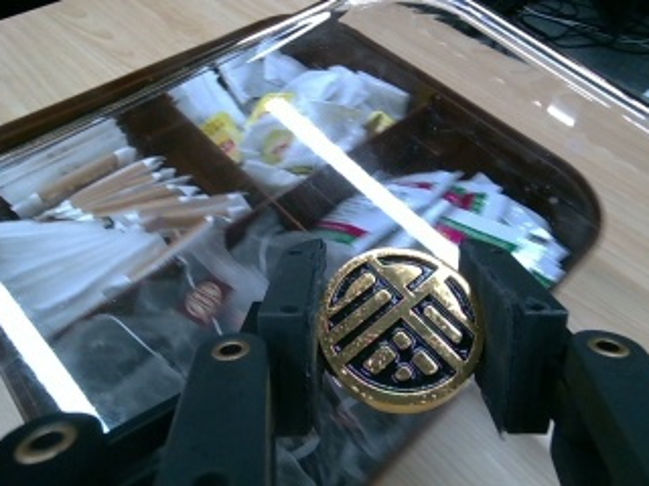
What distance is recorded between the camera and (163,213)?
220 millimetres

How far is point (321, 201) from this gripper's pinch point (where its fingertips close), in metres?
0.128

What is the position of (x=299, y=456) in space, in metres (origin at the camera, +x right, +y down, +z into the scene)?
(-0.009, 0.078, 0.160)

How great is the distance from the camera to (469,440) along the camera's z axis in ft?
0.676

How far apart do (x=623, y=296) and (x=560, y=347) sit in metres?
0.227

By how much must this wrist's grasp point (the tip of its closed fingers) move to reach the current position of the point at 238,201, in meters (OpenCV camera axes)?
(-0.059, -0.029, 0.112)

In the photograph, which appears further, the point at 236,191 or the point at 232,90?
the point at 232,90

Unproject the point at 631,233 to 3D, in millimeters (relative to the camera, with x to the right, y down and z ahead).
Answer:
(202, -6, 274)

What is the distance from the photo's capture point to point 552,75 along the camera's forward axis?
14.65 inches

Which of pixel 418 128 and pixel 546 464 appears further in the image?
pixel 418 128

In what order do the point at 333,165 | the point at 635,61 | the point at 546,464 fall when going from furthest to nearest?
the point at 635,61
the point at 333,165
the point at 546,464

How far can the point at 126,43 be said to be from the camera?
1.313ft

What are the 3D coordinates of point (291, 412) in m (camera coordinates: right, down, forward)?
(-0.005, 0.028, 0.072)

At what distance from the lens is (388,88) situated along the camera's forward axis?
285 millimetres

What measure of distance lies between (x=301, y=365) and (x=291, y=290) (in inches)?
0.54

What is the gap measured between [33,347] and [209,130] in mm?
154

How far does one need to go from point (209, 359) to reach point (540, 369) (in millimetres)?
53

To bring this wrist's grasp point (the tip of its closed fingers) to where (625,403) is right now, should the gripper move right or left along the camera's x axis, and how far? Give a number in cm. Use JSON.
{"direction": "right", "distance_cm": 2.2}

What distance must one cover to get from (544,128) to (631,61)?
1.578 meters

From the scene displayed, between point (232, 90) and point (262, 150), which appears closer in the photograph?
point (262, 150)

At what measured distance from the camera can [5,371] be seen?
169mm

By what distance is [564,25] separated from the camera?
1.612 meters

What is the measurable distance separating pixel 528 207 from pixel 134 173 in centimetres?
22.5

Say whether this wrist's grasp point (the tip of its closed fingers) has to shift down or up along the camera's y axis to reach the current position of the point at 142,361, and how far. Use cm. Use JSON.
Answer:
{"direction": "down", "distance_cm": 3.8}

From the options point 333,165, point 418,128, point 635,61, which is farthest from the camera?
point 635,61

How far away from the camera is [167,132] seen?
0.272 m

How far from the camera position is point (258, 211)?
0.222 metres
